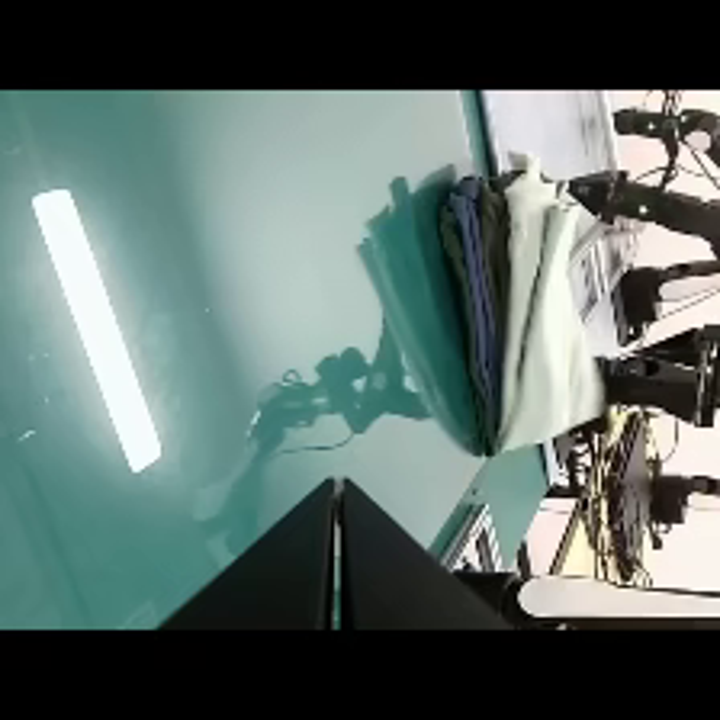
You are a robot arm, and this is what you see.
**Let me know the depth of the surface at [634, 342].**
~1844 mm.

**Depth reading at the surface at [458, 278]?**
~970 mm.

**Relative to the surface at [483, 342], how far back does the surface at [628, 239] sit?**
~893 mm.

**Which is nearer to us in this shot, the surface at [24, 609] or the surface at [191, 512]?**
The surface at [24, 609].

